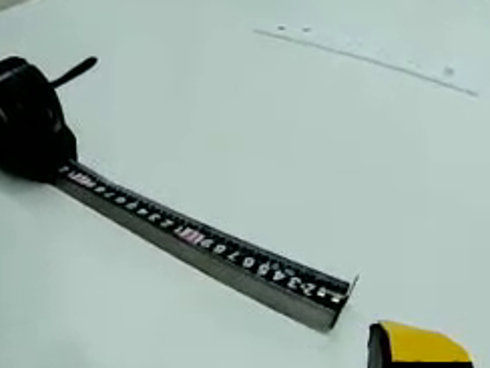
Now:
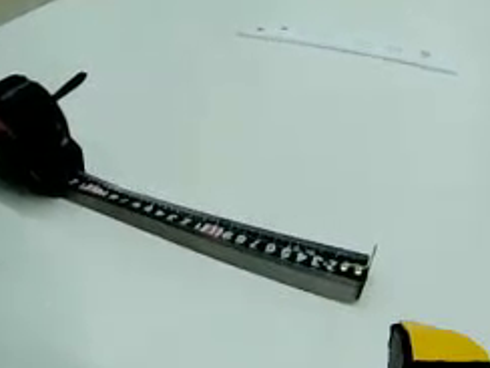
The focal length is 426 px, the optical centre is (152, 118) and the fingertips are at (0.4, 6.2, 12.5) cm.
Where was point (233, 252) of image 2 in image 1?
[211, 261]
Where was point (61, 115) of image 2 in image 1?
[56, 102]
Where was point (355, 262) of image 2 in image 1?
[334, 289]
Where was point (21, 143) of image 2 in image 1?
[11, 127]
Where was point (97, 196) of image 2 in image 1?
[84, 186]
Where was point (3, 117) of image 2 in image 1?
out of view
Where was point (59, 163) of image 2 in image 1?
[50, 150]
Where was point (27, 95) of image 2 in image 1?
[23, 79]
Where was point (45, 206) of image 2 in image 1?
[32, 190]
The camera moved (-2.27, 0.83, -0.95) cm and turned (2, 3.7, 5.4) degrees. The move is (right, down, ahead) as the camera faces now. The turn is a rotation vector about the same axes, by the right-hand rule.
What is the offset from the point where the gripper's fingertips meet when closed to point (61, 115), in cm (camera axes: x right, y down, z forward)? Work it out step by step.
In image 1: (56, 102)
Lens distortion: small
Without the rotation = (56, 102) rotated by (-2, -3.7, -5.4) degrees = (26, 127)
Disparity in x = 26 - 61 = -35 px
Pixels from centre = 26 - 152 = -126 px
Depth = (focal length * move right - pixels from centre * move ahead) / disparity = (426 * (-2.27) - (-126) * (-0.95)) / (-35) = (-967.02 - 119.7) / (-35) = -1086.72 / (-35) = 31.0 cm
Right of the camera ~ -6.8 cm
Down from the camera ~ -0.2 cm
From the fingertips = (right, down, depth) - fingertips = (-6.8, -0.2, 31.0) - (0.4, 6.2, 12.5) = (-7.2, -6.4, 18.5) cm
Between the fingers? no
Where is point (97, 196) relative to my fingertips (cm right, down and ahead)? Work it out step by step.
In image 1: (84, 186)
Lens distortion: small
Without the rotation = (84, 186) rotated by (-2, -3.7, -5.4) degrees = (63, 210)
Disparity in x = 63 - 97 = -34 px
Pixels from centre = 63 - 152 = -89 px
Depth = (focal length * move right - pixels from centre * move ahead) / disparity = (426 * (-2.27) - (-89) * (-0.95)) / (-34) = (-967.02 - 84.55) / (-34) = -1051.57 / (-34) = 30.9 cm
Right of the camera = (x - centre x) * depth / focal length = (97 - 152) * 30.9 / 426 = -4.0 cm
Down from the camera = (y - centre y) * depth / focal length = (196 - 118) * 30.9 / 426 = 5.7 cm
From the fingertips = (right, down, depth) - fingertips = (-4.0, 5.7, 30.9) - (0.4, 6.2, 12.5) = (-4.4, -0.5, 18.4) cm
Between the fingers? no
